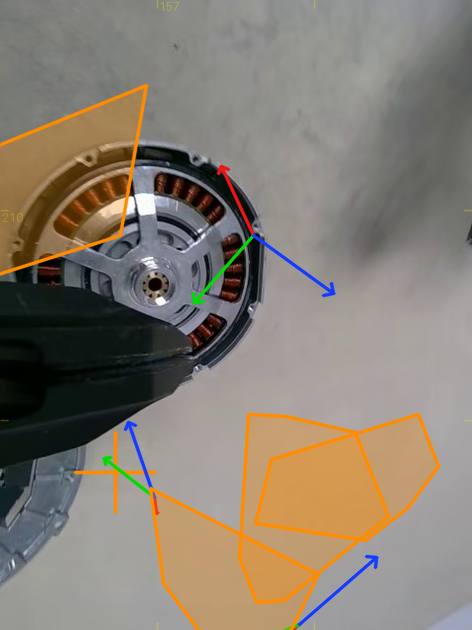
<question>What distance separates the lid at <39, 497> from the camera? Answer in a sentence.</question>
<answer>It's 4.7 in away.</answer>
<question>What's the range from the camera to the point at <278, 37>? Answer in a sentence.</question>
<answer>Its depth is about 5.5 in.</answer>
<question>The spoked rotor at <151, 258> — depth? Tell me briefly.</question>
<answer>Looks like 5.0 in.</answer>
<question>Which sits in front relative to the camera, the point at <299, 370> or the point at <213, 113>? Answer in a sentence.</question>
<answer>That would be the point at <213, 113>.</answer>
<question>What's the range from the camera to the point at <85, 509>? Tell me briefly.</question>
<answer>Roughly 6.9 in from the viewpoint.</answer>
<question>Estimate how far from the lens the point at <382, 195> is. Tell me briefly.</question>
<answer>About 7.1 in.</answer>
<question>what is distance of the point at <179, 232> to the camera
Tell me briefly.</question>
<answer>5.3 in.</answer>
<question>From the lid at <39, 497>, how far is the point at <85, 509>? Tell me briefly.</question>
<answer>About 2.5 in apart.</answer>
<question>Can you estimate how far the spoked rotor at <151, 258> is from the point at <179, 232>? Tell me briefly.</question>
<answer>About 0.6 in, straight-line.</answer>
